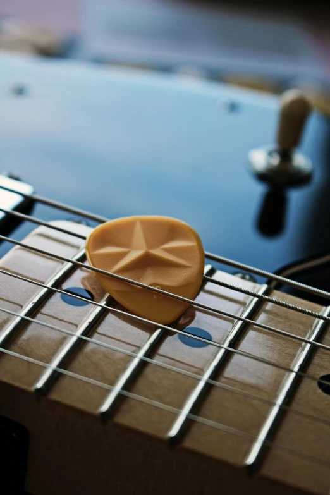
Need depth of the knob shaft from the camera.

0.292 m.

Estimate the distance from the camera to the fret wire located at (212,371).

0.196 m.

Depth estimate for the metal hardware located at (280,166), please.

0.296 m.

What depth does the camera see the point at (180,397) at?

0.191 m.

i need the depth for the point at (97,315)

0.205 m.

